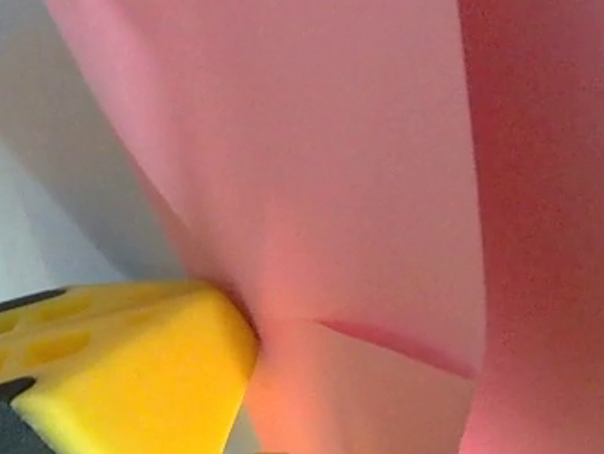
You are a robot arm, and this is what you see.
[request] Say the depth of the paper @ (365, 153). Measure in cm. No need to be exact. Reply in plain English.
[reply] Estimated at 8 cm.
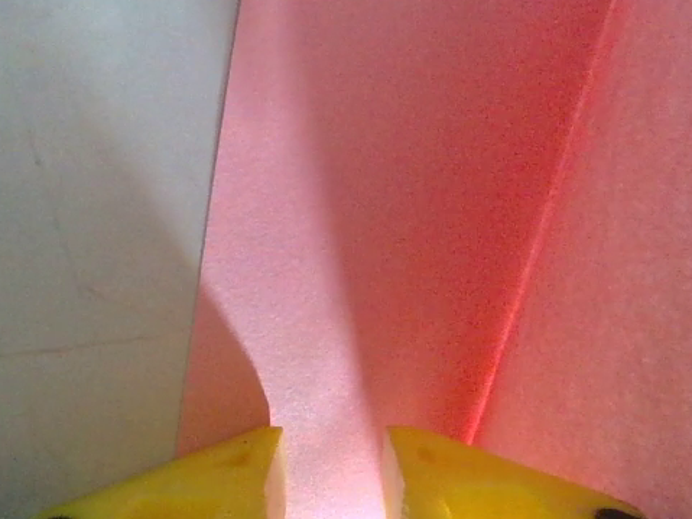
[request] Say the depth of the spot at pixel (77, 498). Measure in cm. No need to be exact. Reply in plain English.
[reply] Estimated at 7 cm.
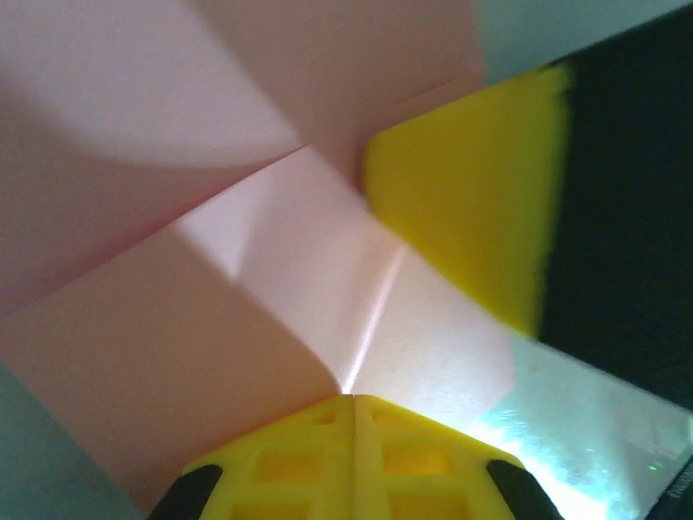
[request] Say the depth of the paper @ (217, 270). Measure in cm. No need to be exact. Reply in plain English.
[reply] Estimated at 7 cm.
